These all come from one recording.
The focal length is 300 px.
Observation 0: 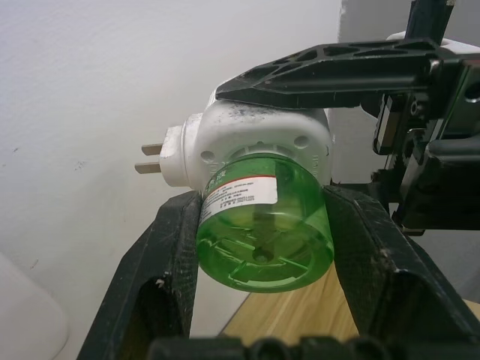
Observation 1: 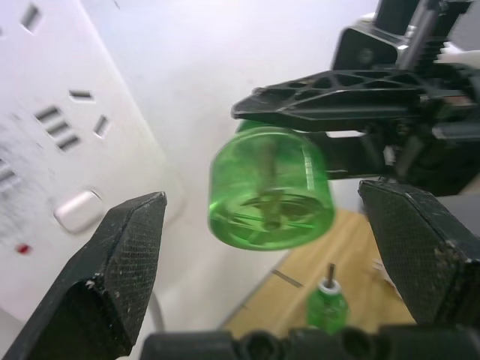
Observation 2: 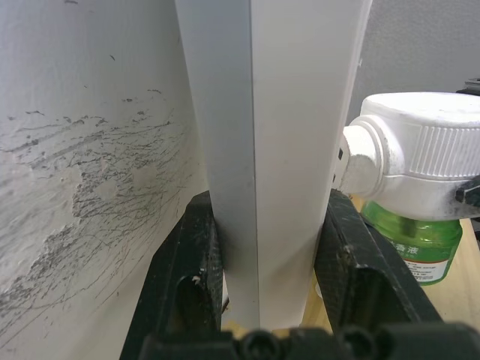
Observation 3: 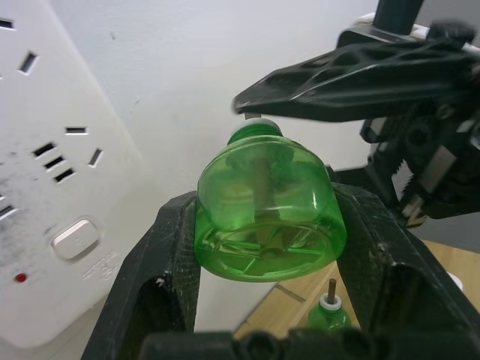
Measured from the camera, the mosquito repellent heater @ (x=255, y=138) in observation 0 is 9.9 cm away.
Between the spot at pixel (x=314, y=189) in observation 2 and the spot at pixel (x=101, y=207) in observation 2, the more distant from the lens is the spot at pixel (x=101, y=207) in observation 2.
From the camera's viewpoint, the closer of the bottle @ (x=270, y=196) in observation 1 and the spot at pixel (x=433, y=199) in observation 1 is the spot at pixel (x=433, y=199) in observation 1.
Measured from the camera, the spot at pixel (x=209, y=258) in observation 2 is 6.3 cm away.
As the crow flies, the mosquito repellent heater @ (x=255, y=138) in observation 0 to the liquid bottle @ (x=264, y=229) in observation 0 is 3.2 cm.
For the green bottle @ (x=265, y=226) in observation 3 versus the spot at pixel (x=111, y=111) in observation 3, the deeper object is the spot at pixel (x=111, y=111) in observation 3.
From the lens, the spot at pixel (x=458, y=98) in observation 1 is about 11.1 cm away.
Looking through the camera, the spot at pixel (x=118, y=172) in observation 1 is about 13.2 cm away.
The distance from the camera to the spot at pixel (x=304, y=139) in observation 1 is 11.8 cm.
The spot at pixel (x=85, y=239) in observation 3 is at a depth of 12.9 cm.
